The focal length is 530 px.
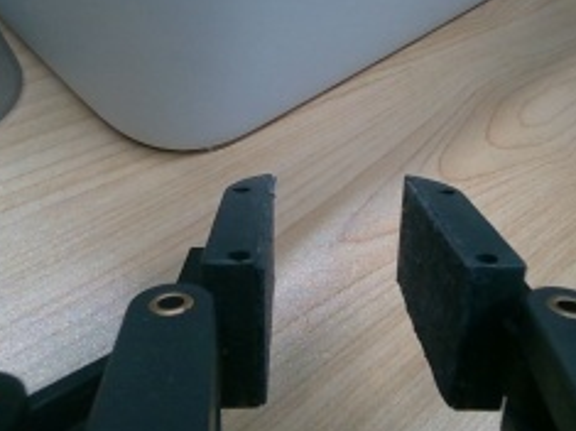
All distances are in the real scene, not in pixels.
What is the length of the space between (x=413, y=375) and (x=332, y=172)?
64 millimetres

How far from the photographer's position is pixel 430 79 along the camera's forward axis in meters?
0.203

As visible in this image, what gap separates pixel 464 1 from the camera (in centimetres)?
22.3

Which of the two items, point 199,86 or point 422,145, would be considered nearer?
point 199,86

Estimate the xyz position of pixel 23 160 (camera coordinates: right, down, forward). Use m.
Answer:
(-0.072, -0.015, 0.142)

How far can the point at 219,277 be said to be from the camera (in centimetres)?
7.4

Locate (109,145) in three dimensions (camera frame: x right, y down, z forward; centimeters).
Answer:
(-5.1, -2.0, 15.1)

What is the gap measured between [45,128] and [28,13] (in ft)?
0.107

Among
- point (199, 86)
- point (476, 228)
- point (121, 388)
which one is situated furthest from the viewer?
point (199, 86)

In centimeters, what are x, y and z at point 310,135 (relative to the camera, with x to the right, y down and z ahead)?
(0.7, -2.6, 17.1)

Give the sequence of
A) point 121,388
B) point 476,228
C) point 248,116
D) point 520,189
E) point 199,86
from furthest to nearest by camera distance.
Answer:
point 520,189
point 248,116
point 199,86
point 476,228
point 121,388

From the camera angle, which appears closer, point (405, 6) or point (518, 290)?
point (518, 290)

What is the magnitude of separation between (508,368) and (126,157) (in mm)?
114

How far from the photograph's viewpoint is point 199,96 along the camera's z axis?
13.6cm

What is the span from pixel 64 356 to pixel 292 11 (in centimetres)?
9.8

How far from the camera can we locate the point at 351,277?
142mm

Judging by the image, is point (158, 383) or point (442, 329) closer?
point (158, 383)

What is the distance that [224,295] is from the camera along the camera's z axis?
0.245 ft

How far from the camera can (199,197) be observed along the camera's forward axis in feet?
0.484

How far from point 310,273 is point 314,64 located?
0.065 meters

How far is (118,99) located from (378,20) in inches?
3.52

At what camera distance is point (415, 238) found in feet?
0.311

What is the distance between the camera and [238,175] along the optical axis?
0.510 ft
